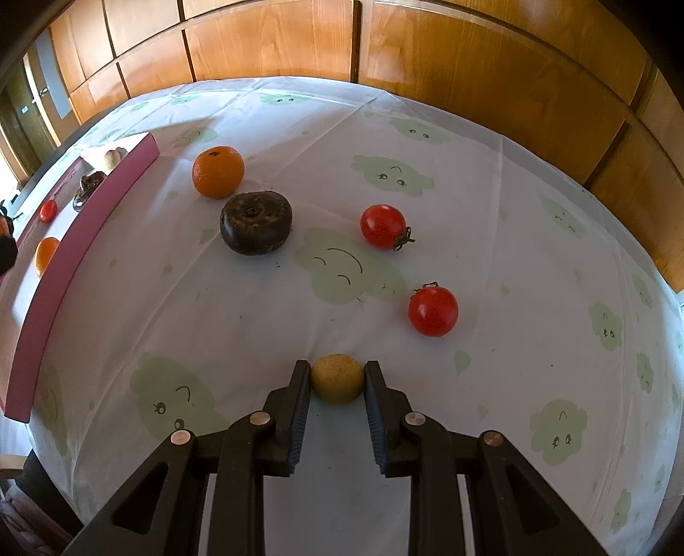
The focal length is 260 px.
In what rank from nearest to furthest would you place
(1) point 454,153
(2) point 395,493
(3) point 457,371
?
1. (2) point 395,493
2. (3) point 457,371
3. (1) point 454,153

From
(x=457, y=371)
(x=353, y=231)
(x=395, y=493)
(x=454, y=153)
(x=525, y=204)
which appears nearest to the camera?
(x=395, y=493)

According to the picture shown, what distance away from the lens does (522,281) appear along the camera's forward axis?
0.495 ft

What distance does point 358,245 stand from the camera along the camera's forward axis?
6.17 inches

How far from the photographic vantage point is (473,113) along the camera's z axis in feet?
0.83

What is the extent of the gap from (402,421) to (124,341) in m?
0.16

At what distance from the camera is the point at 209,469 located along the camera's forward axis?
62 millimetres

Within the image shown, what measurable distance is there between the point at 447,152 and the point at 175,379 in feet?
0.92

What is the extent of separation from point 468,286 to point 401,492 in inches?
4.81

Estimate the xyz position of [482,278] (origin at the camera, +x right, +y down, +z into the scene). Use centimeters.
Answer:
(9.4, -1.3, 15.0)

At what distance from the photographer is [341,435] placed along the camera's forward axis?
0.361ft

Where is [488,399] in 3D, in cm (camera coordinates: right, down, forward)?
(8.3, 5.5, 11.8)

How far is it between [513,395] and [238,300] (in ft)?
0.54

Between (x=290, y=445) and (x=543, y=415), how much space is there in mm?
150

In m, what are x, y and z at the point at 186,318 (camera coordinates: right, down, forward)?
(-0.084, 0.011, 0.130)

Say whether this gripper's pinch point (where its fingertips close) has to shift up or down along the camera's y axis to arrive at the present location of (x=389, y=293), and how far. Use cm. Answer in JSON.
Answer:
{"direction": "up", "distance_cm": 3.9}

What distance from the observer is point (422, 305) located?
123 mm

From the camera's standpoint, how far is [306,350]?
0.13 metres

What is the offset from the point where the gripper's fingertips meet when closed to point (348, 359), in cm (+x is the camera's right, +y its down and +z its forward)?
(0.4, -1.0, -1.6)

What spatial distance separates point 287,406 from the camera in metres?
0.08

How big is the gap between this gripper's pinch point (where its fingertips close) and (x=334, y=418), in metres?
0.03

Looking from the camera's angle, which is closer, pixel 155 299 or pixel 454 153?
pixel 155 299

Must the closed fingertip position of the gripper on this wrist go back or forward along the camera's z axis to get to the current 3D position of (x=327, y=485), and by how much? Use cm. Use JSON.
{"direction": "back", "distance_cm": 3.1}

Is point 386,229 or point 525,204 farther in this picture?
point 525,204

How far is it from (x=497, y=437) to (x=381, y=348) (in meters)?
0.07

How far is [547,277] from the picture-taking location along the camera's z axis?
154mm

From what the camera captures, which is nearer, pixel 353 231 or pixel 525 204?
pixel 353 231
